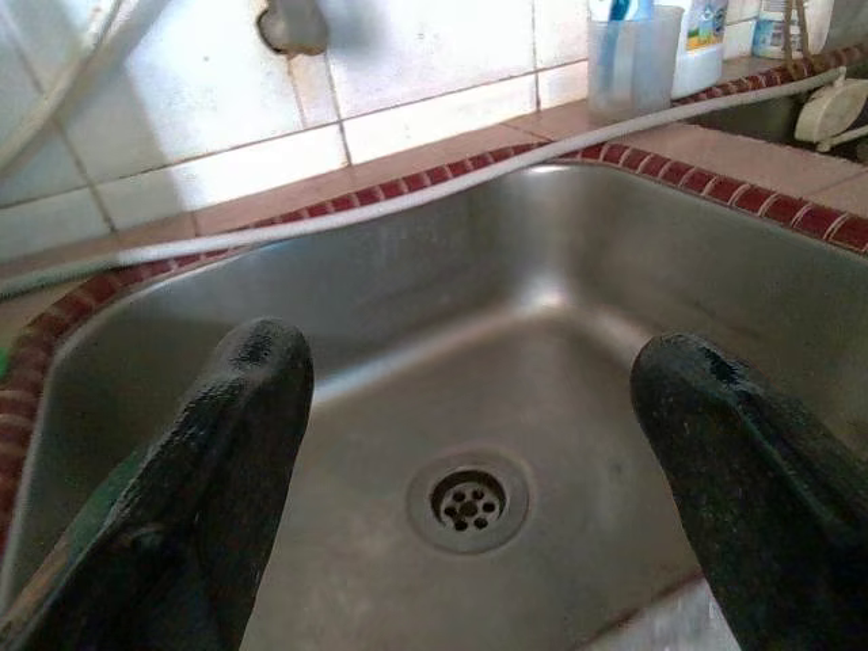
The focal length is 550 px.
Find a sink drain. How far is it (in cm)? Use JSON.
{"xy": [468, 495], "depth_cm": 36.1}
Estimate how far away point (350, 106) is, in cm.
42.9
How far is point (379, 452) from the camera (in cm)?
39.4
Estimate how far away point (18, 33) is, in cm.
32.2
